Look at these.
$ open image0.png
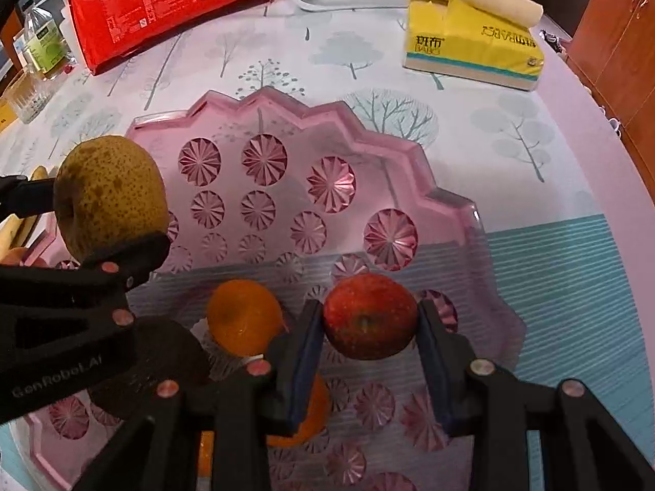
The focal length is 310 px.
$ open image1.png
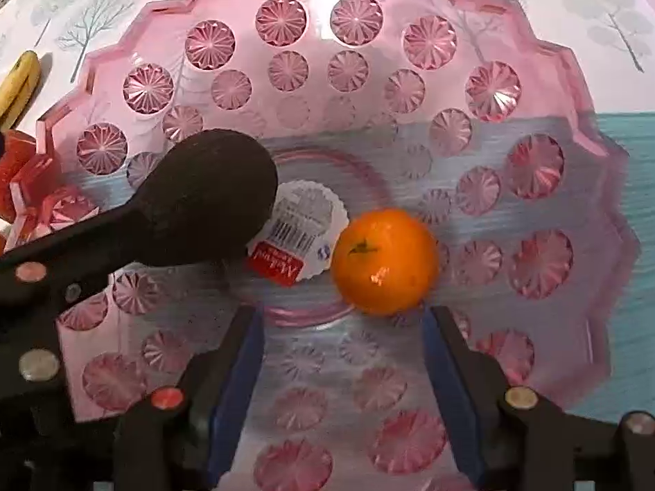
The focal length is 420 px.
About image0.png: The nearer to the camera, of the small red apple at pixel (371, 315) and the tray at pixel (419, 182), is the small red apple.
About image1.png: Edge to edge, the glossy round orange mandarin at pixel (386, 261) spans 1.7 in.
